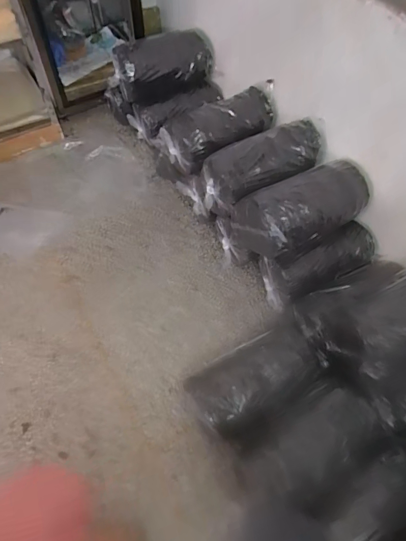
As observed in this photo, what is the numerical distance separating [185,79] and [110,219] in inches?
25.78

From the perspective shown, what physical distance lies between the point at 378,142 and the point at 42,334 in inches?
49.22

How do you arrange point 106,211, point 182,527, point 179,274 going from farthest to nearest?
point 106,211 → point 179,274 → point 182,527

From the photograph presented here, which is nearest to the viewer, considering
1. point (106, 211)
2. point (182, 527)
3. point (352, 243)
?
point (182, 527)

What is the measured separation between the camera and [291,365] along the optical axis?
1.072 m

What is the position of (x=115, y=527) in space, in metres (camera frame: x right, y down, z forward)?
(-0.231, 0.676, 1.020)

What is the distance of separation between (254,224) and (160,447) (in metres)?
0.711

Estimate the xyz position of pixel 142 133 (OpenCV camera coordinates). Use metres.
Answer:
(-0.271, -0.609, 1.730)

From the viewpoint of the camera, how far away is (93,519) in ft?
3.324

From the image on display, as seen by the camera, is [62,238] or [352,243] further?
[62,238]

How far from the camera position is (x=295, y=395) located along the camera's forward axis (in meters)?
1.055

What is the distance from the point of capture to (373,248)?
52.16 inches

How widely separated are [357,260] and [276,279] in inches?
11.56

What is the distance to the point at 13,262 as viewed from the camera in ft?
4.762

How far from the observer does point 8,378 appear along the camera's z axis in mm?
1237

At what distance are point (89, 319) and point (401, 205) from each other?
1.110m

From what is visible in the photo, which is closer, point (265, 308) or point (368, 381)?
point (368, 381)

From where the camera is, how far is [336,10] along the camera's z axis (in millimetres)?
1086

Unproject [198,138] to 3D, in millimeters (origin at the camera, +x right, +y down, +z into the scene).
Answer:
(-15, -461, 1349)

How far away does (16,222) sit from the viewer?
1.516 m

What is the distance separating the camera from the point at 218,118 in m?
1.383

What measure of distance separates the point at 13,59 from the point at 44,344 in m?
1.265

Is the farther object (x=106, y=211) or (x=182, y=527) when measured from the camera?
(x=106, y=211)
